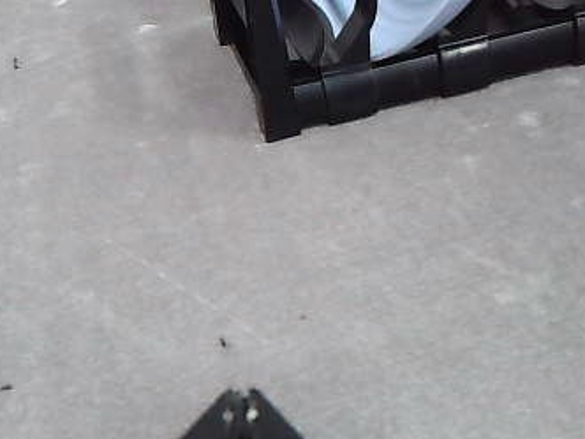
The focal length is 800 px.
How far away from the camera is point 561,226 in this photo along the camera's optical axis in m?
0.296

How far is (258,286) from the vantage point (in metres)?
0.285

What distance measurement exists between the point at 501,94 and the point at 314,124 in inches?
3.37

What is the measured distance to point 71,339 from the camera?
272 millimetres

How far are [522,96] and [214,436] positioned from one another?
0.974 feet

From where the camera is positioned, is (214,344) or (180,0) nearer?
(214,344)

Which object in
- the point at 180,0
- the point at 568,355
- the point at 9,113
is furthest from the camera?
the point at 180,0

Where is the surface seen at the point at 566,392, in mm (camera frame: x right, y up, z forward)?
(79, -50, 237)

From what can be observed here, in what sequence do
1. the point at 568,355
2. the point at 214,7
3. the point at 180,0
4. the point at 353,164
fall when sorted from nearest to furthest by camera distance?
the point at 568,355, the point at 353,164, the point at 214,7, the point at 180,0

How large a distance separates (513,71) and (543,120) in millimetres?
39

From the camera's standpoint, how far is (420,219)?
0.307 m

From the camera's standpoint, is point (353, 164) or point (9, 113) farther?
point (9, 113)

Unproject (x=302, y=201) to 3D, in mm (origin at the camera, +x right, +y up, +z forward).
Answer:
(4, 7, 323)

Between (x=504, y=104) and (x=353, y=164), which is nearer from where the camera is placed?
(x=353, y=164)

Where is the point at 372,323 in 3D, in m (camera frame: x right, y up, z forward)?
(0.027, -0.035, 0.266)

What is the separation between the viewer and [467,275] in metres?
0.279

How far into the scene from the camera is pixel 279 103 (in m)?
0.353

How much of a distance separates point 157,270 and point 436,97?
159 millimetres

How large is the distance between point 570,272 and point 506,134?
0.088 meters

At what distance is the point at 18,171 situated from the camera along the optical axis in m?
0.358

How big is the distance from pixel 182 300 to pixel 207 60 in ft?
0.605

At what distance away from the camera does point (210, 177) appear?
1.124 ft

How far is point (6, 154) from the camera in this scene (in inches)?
14.65
